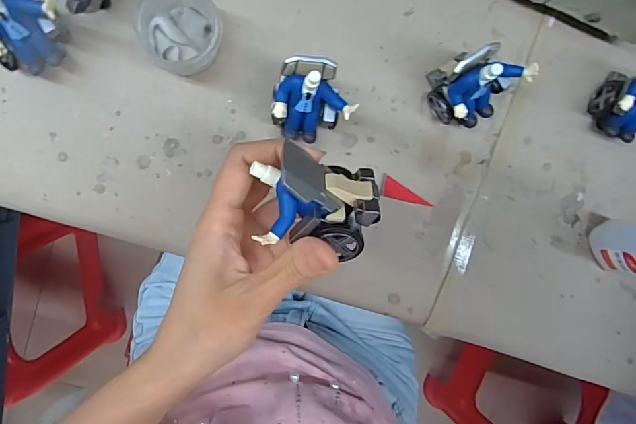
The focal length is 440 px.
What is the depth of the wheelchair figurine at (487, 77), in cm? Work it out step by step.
Opposite edges: (438, 120), (537, 63)
Physical size ≈ 7.9 cm
Apparent size = √((537 − 438)² + (120 − 63)²) = 114 px
Depth = focal length × physical size / apparent size = 440 × 7.9 / 114 = 30.5 cm
